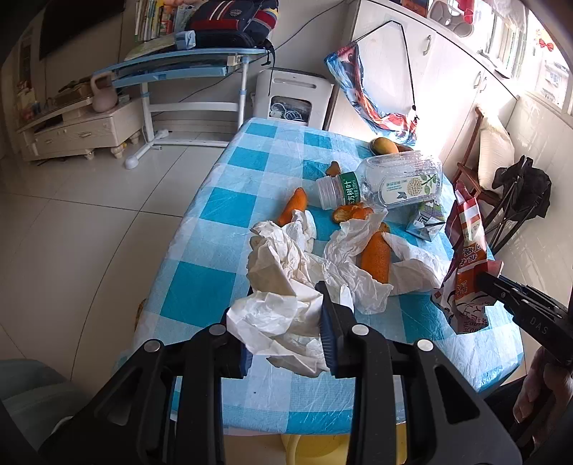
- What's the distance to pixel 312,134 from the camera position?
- 41 centimeters
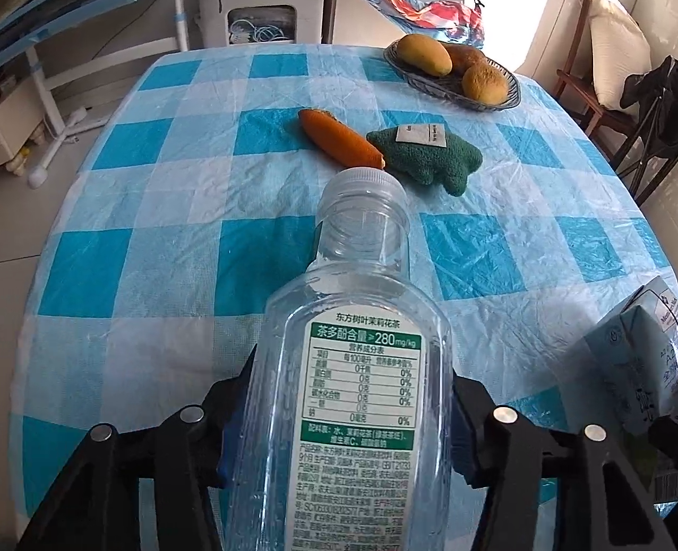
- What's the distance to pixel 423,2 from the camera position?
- 67 centimeters
